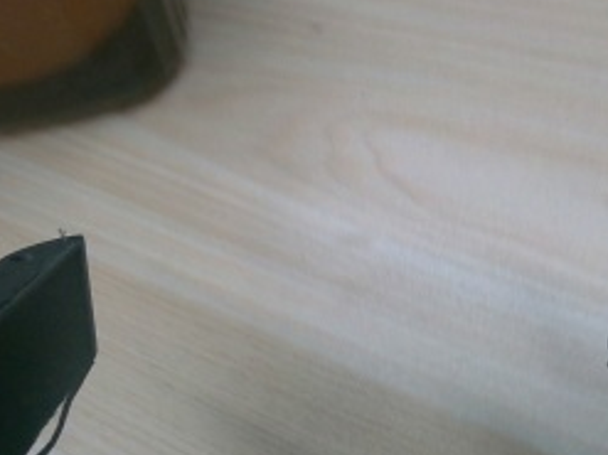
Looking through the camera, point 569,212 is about 144 mm away.
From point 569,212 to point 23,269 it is 132 mm.
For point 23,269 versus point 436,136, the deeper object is point 436,136.
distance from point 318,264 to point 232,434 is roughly 48 mm
